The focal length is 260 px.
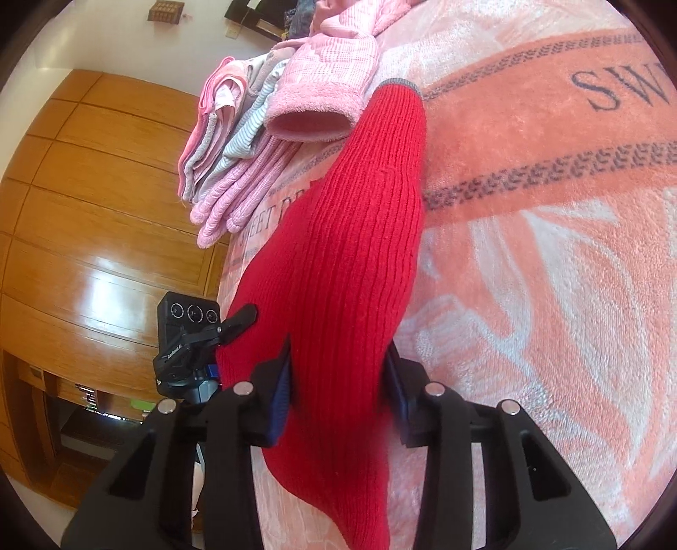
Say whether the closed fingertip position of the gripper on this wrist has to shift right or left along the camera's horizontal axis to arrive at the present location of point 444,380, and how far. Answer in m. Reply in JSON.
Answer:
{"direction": "right", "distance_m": 0.051}

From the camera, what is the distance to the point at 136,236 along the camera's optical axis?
50.06 inches

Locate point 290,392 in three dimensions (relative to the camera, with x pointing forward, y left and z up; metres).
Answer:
(0.099, 0.021, -0.048)

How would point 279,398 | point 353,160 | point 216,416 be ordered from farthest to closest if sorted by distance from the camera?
point 353,160 > point 279,398 > point 216,416

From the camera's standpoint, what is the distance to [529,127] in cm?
9.8

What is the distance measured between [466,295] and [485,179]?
0.07 m

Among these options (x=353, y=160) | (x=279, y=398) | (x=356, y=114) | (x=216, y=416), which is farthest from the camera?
(x=356, y=114)

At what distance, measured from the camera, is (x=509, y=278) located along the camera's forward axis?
0.10m

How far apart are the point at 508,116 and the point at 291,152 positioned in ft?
1.18

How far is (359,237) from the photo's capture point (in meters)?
0.10

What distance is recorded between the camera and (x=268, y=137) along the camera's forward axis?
1.170 feet

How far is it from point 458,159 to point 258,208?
40.0 cm

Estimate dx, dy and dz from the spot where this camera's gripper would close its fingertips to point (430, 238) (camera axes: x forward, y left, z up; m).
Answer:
(0.016, -0.052, 0.059)

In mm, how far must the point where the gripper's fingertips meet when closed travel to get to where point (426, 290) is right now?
56

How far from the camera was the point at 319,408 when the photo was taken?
95 millimetres

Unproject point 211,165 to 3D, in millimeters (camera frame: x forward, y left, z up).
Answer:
(432, 254, 221)

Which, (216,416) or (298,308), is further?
(298,308)

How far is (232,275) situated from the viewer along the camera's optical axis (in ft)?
1.70

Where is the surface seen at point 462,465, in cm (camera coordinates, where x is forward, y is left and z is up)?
(4.7, -3.0, -4.7)

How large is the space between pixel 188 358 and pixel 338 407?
179mm

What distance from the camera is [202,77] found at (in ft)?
4.44

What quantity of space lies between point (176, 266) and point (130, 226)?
441 mm

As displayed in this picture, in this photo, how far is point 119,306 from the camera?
115.7cm

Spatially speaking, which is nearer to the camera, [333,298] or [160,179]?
[333,298]

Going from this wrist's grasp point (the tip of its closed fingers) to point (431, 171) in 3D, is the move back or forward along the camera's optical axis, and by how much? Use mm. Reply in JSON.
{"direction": "forward", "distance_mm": 26}

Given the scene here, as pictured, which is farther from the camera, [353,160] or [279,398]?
[353,160]

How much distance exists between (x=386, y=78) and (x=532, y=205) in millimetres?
243
